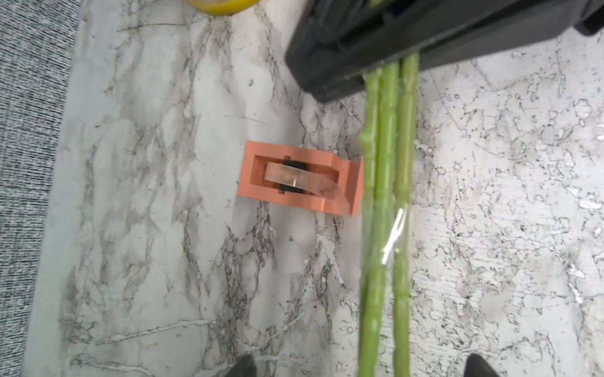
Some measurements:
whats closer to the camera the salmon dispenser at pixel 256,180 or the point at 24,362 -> The salmon dispenser at pixel 256,180.
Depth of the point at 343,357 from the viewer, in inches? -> 10 in.
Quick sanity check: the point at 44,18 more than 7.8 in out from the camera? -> Yep.
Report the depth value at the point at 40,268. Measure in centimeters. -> 41 cm.
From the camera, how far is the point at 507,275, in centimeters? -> 20 cm.
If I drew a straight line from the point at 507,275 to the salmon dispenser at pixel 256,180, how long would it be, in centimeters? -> 21 cm.
